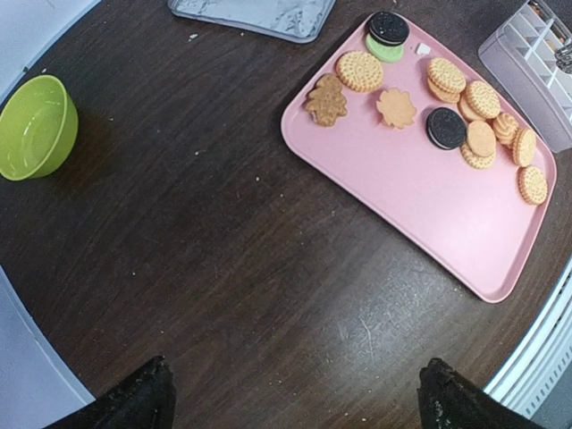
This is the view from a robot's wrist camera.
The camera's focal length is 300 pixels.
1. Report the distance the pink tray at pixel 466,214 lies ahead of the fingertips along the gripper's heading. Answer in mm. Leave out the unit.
198
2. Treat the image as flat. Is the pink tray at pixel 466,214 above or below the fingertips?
above
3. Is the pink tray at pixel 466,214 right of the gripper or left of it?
right
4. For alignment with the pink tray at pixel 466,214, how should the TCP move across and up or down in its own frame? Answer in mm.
177 right, 20 down
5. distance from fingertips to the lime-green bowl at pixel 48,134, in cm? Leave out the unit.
35.3
